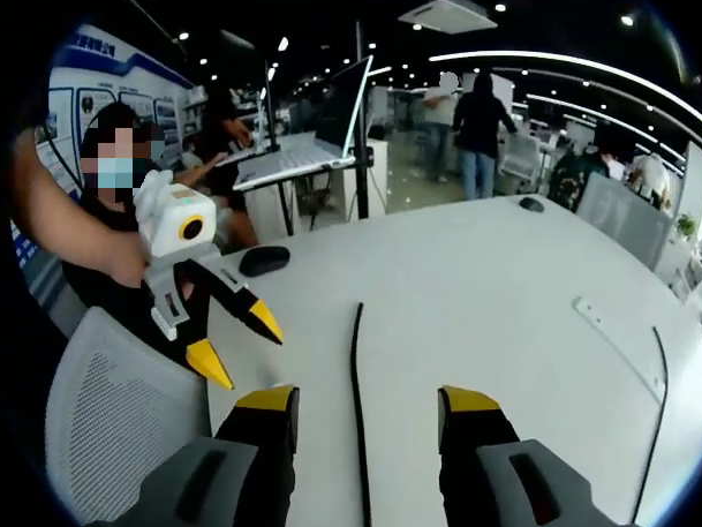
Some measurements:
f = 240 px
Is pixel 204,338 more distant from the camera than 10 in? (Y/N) N
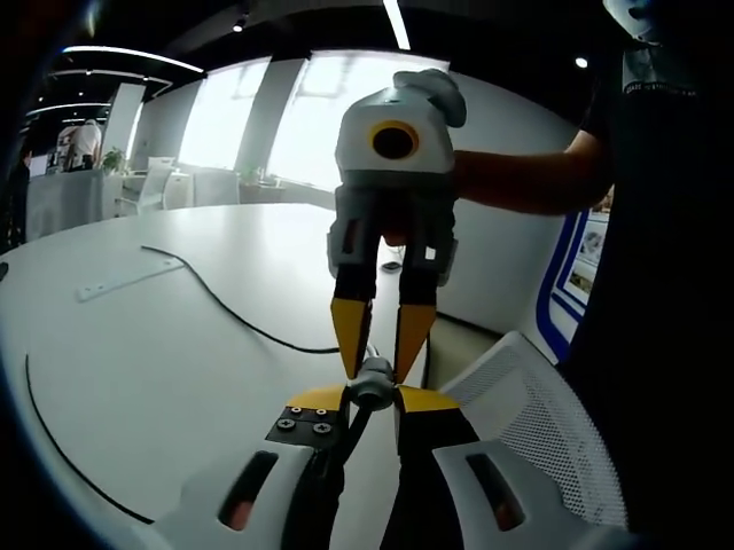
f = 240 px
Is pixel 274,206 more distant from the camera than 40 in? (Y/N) Y
